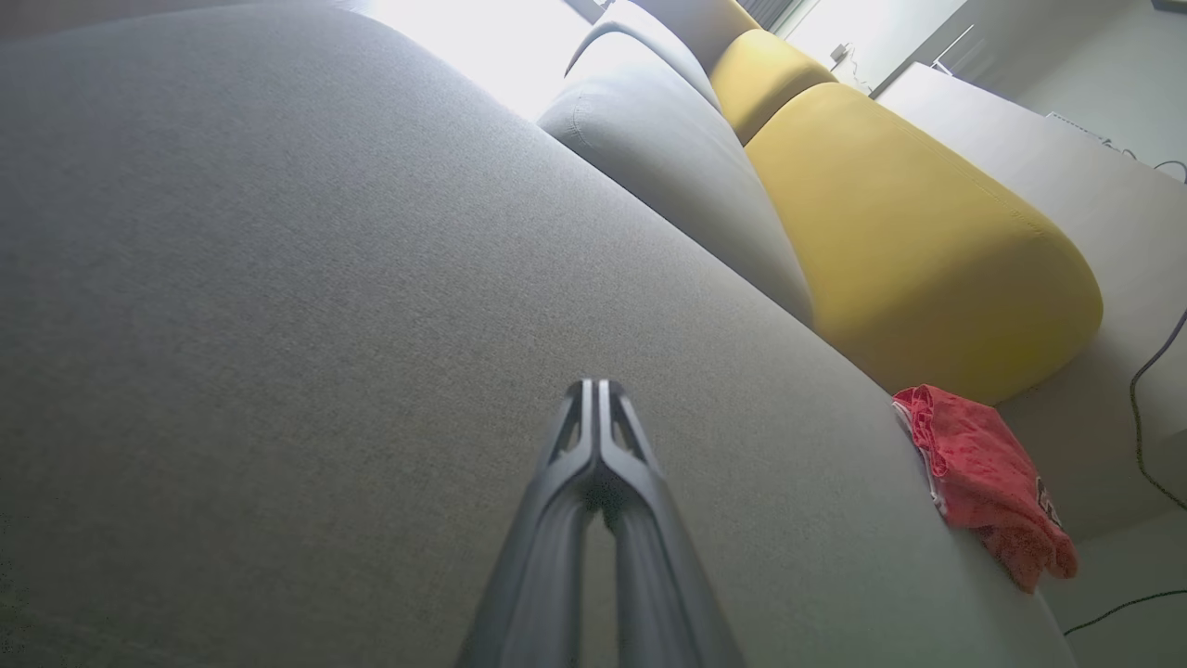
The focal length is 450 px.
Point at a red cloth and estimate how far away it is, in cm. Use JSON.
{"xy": [990, 490], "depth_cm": 43.2}
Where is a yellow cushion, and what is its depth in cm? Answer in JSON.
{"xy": [953, 284], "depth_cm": 69.0}
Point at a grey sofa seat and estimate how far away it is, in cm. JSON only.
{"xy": [327, 270], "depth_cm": 19.4}
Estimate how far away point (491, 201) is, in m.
0.295
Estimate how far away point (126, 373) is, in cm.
13.6
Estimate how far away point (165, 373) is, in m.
0.142
